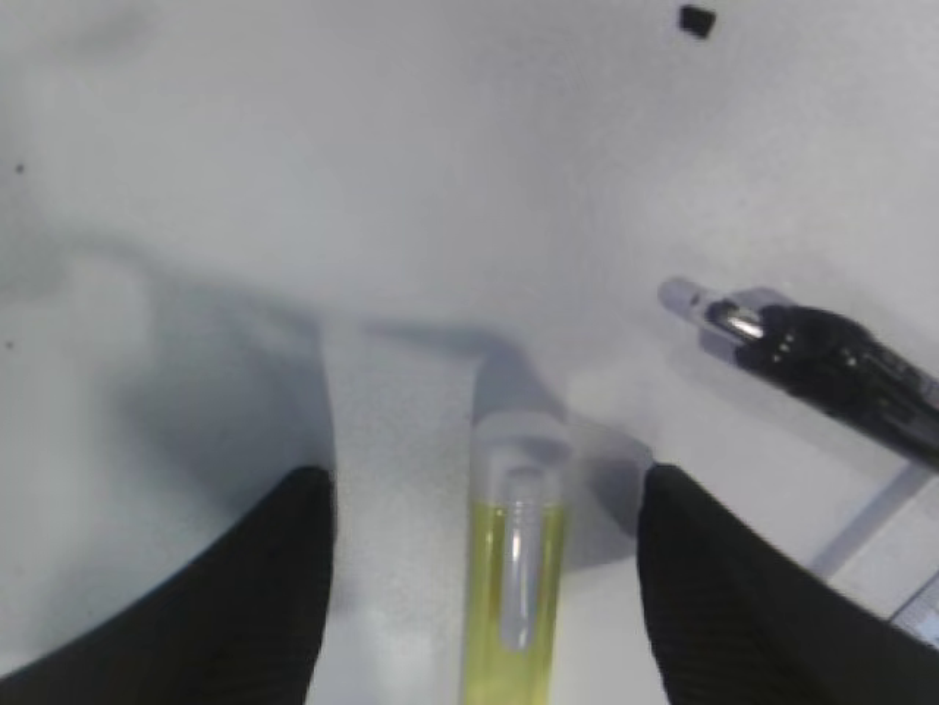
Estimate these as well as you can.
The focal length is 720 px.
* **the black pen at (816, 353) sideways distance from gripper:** Right: 4.9 cm
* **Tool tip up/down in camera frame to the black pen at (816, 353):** Up
